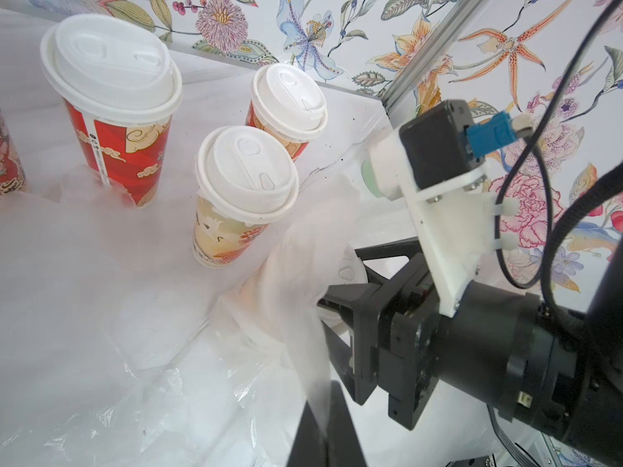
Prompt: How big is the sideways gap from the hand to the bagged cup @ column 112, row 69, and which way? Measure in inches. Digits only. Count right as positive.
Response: -6.2

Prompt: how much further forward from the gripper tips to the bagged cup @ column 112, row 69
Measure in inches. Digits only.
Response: 6.8

